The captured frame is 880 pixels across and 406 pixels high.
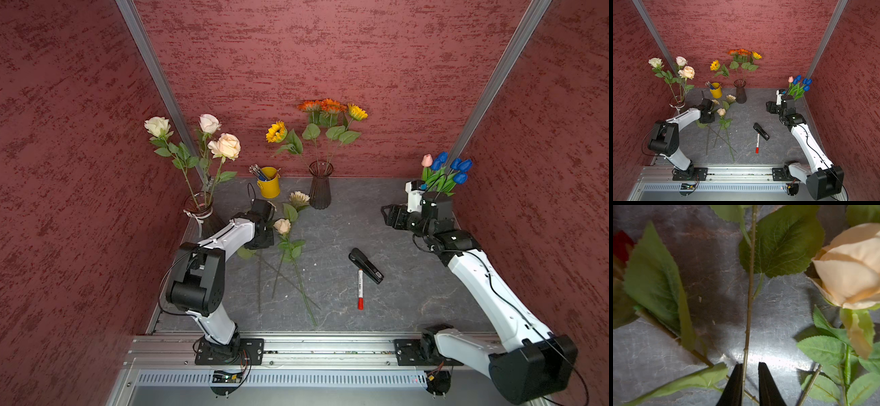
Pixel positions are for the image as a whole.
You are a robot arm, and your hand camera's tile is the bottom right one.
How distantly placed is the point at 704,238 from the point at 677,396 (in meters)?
0.184

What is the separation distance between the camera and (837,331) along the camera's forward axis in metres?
0.115

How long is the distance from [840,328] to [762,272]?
4.26 inches

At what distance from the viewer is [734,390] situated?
0.066 meters

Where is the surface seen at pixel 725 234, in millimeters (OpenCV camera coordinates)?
(-22, -70, 118)

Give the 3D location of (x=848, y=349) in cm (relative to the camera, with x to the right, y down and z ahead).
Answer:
(11.2, 4.5, 12.0)

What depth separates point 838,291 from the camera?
85 mm

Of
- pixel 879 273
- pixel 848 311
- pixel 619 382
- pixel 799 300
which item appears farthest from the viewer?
pixel 619 382

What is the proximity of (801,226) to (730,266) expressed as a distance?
7.4cm

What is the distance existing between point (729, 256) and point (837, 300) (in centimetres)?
10.8

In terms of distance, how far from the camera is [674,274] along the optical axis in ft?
0.266

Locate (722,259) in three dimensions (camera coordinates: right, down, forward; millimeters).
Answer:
(-25, -47, 122)

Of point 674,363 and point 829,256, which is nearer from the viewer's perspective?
point 829,256

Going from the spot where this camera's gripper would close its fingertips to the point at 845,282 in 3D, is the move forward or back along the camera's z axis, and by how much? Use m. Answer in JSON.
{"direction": "back", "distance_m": 0.018}

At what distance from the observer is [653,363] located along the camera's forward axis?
145 mm

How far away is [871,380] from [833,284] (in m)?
0.118

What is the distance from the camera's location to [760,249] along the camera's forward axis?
0.108 meters

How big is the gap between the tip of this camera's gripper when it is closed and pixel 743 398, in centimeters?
8.2

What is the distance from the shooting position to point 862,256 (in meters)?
0.071

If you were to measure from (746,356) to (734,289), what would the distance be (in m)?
0.075

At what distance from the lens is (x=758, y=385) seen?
143mm

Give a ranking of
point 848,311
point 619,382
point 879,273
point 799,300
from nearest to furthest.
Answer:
point 879,273
point 848,311
point 799,300
point 619,382

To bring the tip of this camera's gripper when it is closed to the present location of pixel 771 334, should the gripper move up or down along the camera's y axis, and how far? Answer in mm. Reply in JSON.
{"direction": "up", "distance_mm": 18}

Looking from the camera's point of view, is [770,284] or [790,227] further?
[770,284]

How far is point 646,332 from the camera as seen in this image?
139 millimetres

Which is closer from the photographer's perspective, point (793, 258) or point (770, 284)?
point (793, 258)

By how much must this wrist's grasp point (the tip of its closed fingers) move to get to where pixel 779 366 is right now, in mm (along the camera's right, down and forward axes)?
(37, 20, 42)
